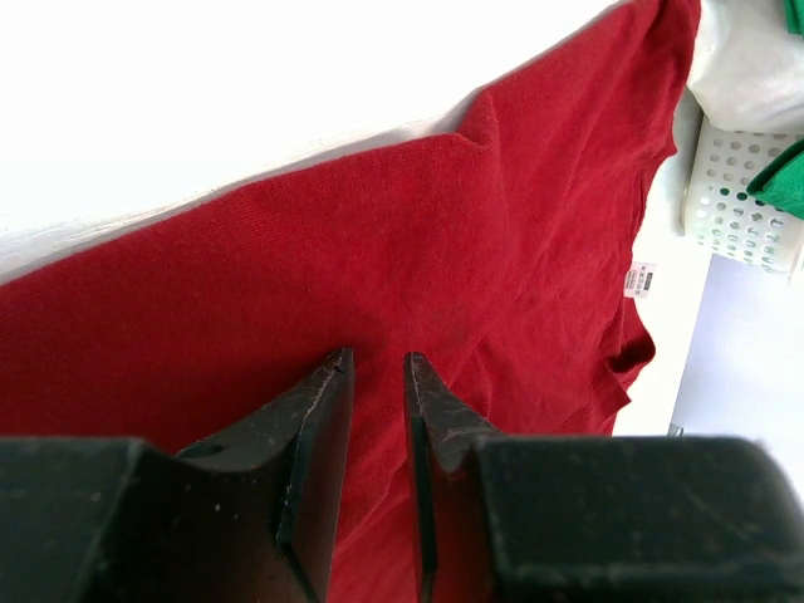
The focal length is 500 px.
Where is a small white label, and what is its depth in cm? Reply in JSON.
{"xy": [641, 275], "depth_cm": 36.7}
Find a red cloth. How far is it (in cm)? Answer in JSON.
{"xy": [472, 245], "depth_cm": 17.0}
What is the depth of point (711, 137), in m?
0.361
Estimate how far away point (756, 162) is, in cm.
34.0
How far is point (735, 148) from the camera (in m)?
0.350
